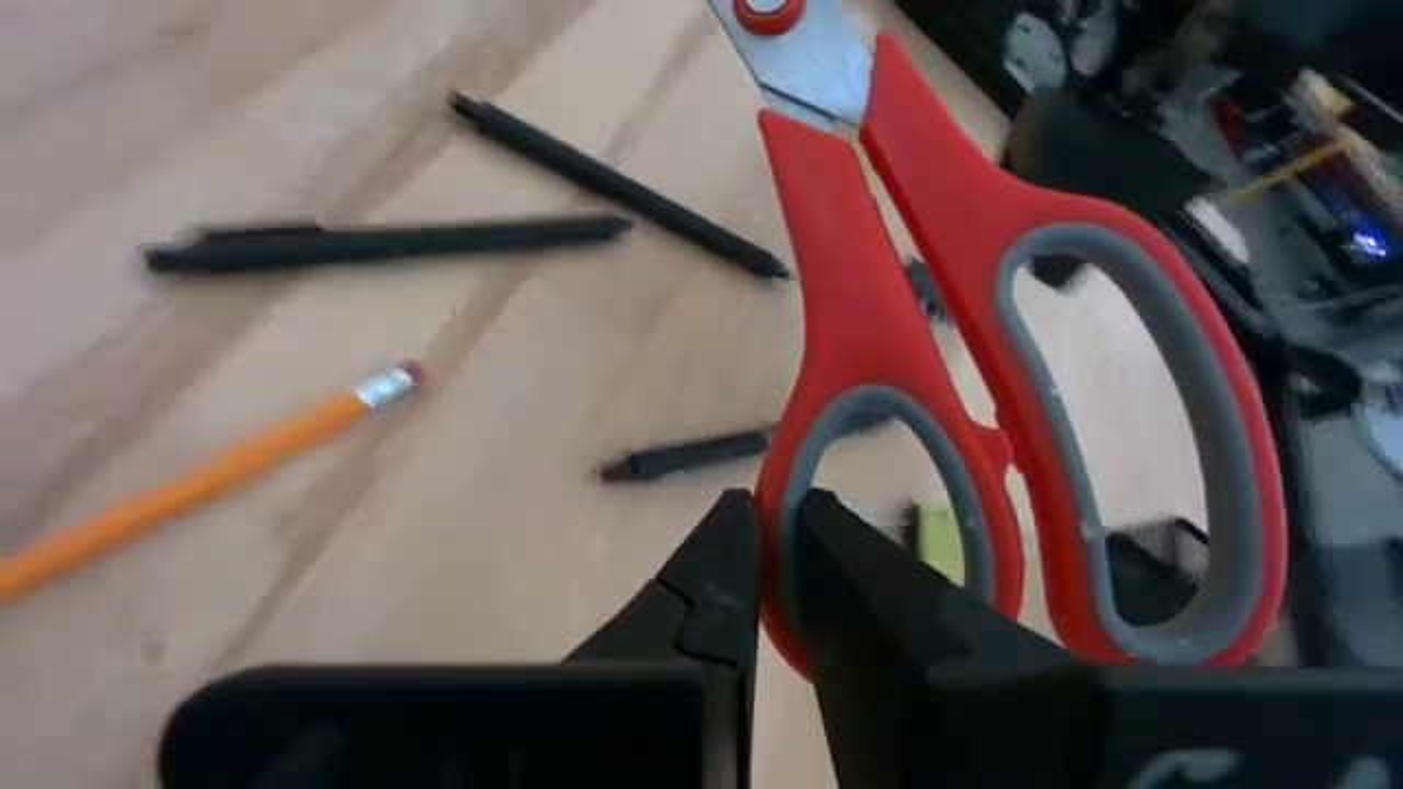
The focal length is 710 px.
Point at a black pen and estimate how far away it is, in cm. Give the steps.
Position in the image: (494, 121)
Edge pixels: (450, 99), (785, 278)
Size in pixels = sqrt((785 - 450)^2 + (278 - 99)^2) = 380 px
True size: about 14.3 cm
Distance from the camera = focal length * true size / size in pixels = 710 * 14.3 / 380 = 26.7 cm
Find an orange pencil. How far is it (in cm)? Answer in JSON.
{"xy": [80, 544], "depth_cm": 14.9}
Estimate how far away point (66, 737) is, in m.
0.141
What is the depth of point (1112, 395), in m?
0.425
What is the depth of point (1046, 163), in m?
0.193
